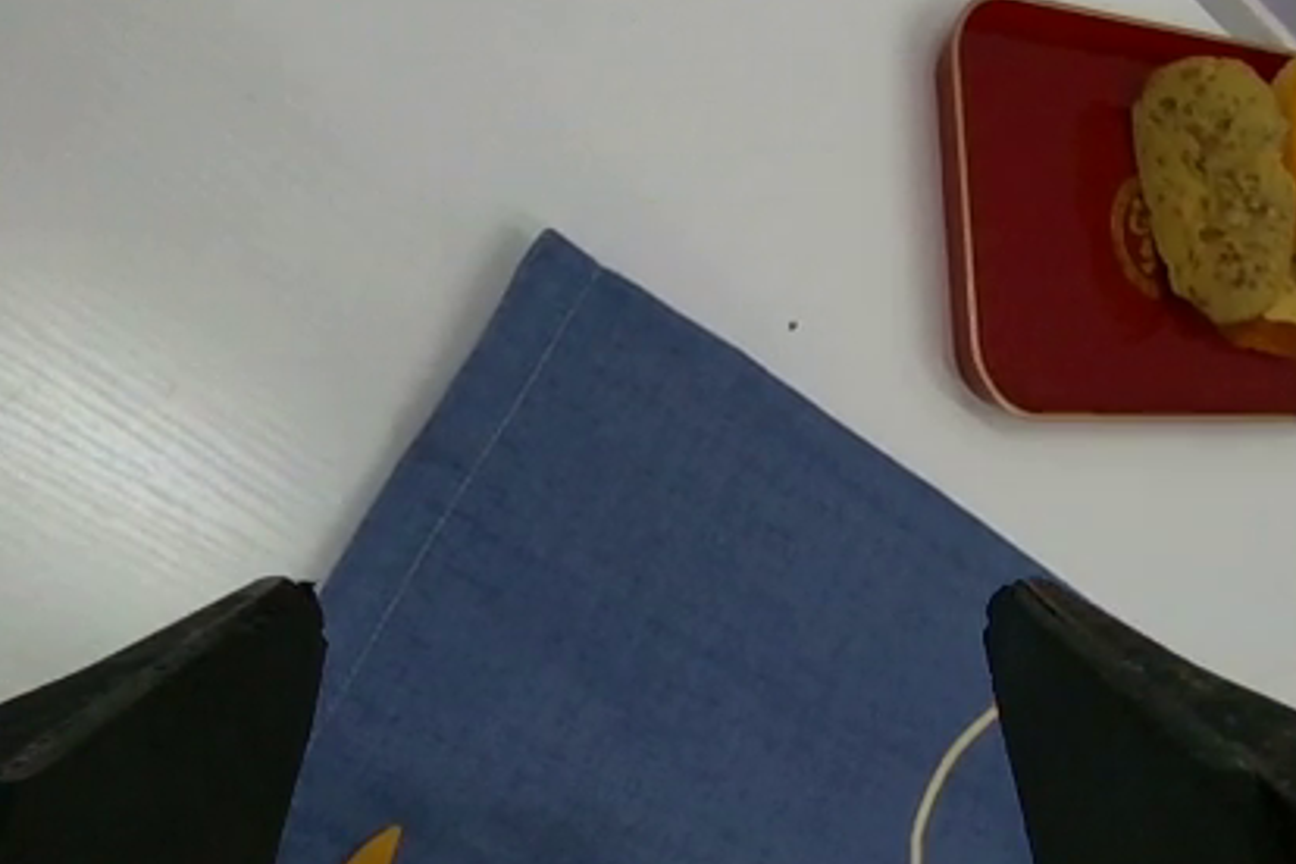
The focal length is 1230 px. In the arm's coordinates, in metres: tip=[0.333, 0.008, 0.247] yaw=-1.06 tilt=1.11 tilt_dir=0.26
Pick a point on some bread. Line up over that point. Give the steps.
Bread: at (1209, 117)
Going straight down, the gripper lands at: (331, 641)
Gap right in the picture ≈ 0.319 m
Gap up in the picture ≈ 0.204 m
Picture right, in the arm's axes = (cos(yaw), sin(yaw)) = (cos(-1.06), sin(-1.06)) = (0.489, -0.872)
Picture up, in the arm's axes = (-sin(yaw), cos(yaw)) = (0.872, 0.489)
Move = gap right * picture right + gap up * picture up = 0.319 * (0.489, -0.872) + 0.204 * (0.872, 0.489) = (0.334, -0.178) m
New position = tip + move = (0.333, 0.008) + (0.334, -0.178) = (0.667, -0.170) m
Distance to move = sqrt(0.334^2 + (-0.178)^2) = 0.378 m
Lined up before moving (within 0.02 m)? 0.378 >= 0.02, so no
